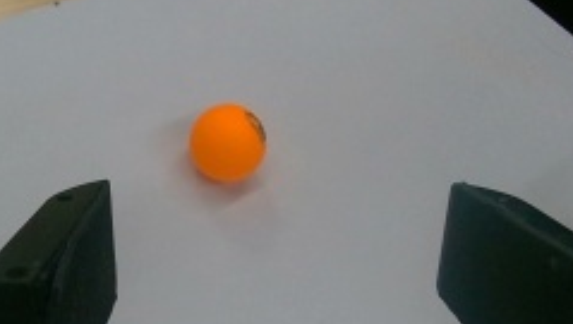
Depth-wise, which is further back, the spot at [68, 85] or the spot at [291, 32]?
(1) the spot at [68, 85]
(2) the spot at [291, 32]
(2)
20 centimeters: is the spot at [99, 39] farther than that from the camera?
(1) Yes
(2) No
(1)
camera to the spot at [459, 13] distance pls
(1) 32 centimeters
(2) 15 centimeters
(3) 47 centimeters
(4) 22 centimeters
(3)
need distance the spot at [99, 39] to the spot at [204, 226]
(1) 23 centimeters
(2) 39 centimeters
(3) 8 centimeters
(4) 14 centimeters
(4)
Judging from the image, how far is the spot at [291, 32] from the spot at [228, 202]?
(1) 27 centimeters
(2) 76 centimeters
(3) 45 centimeters
(4) 16 centimeters
(4)
How far does the camera sit from the spot at [228, 202]?
(1) 14 centimeters
(2) 7 centimeters
(3) 28 centimeters
(4) 55 centimeters
(3)
does the spot at [204, 226] exceed 50 centimeters in distance from the camera
(1) No
(2) Yes
(1)
